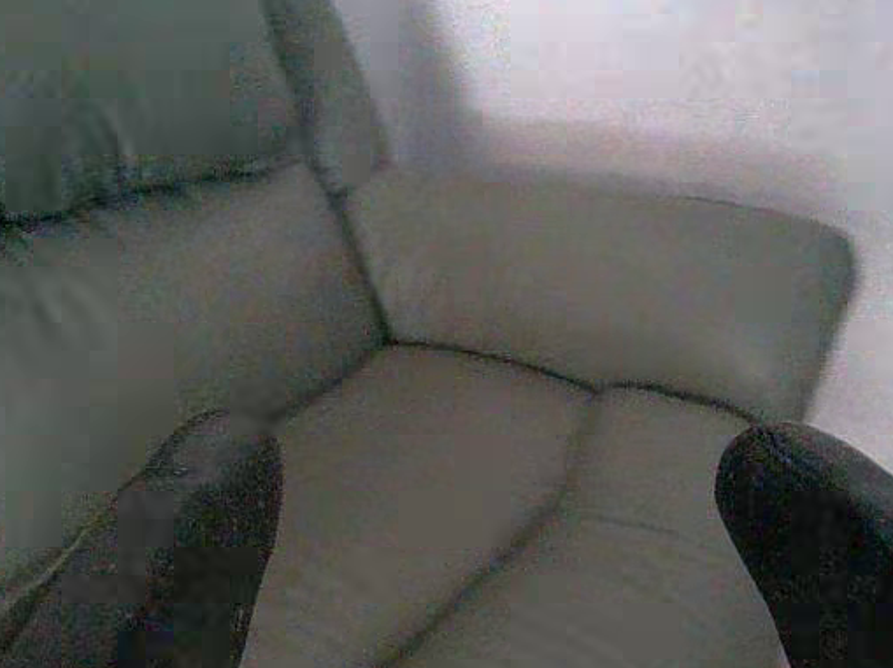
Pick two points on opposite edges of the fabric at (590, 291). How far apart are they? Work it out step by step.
Real size ≈ 21.9 cm
Edge pixels: (574, 377), (610, 193)
Size in pixels = √((610 − 574)² + (377 − 193)²) = 187 px
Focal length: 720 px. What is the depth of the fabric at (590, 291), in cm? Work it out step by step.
Distance = focal length × real size ÷ size in pixels = 720 × 21.9 ÷ 187 = 84.3 cm
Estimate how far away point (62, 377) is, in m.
0.655
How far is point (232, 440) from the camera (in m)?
0.088
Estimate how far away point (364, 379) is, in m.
0.847
